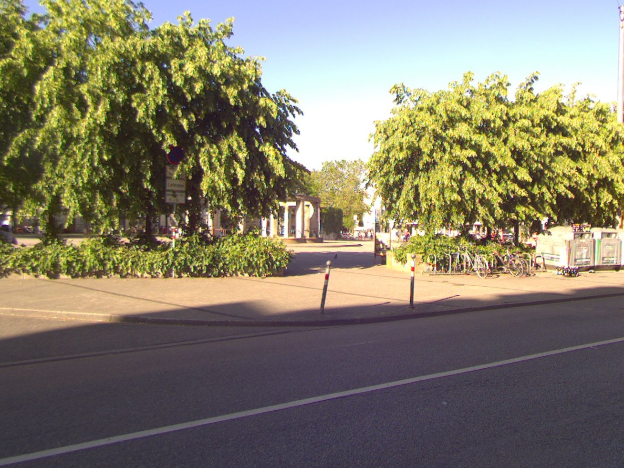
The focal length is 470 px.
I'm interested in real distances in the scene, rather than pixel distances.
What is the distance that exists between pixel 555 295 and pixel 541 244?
6.80 m

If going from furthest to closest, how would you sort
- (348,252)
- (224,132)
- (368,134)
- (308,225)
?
(308,225), (348,252), (368,134), (224,132)

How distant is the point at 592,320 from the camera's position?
776cm

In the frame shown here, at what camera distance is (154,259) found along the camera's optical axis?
536 inches

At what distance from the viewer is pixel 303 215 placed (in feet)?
136

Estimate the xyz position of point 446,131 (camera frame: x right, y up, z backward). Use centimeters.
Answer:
(450, 330, -1532)

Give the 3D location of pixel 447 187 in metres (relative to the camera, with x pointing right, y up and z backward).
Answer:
(4.51, 1.49, -15.23)

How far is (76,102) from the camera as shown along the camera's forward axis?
497 inches

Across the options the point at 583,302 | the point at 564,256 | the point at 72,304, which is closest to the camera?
the point at 72,304

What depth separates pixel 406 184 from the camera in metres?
16.1

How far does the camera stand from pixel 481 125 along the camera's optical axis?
16.6 meters

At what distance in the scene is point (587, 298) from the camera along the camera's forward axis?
10781 mm

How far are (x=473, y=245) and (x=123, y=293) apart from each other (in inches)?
407

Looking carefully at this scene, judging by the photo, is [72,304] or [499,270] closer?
[72,304]

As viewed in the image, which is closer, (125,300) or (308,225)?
(125,300)

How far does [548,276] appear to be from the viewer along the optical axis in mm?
14342

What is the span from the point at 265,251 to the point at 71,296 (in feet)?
18.7

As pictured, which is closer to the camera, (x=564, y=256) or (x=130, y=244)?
(x=130, y=244)

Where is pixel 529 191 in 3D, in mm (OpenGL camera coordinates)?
(8445, 1586, -17632)

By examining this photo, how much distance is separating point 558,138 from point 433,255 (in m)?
6.63

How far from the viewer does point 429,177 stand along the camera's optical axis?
1558 centimetres

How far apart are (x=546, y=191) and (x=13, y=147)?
1655 cm

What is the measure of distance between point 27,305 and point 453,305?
8051 millimetres
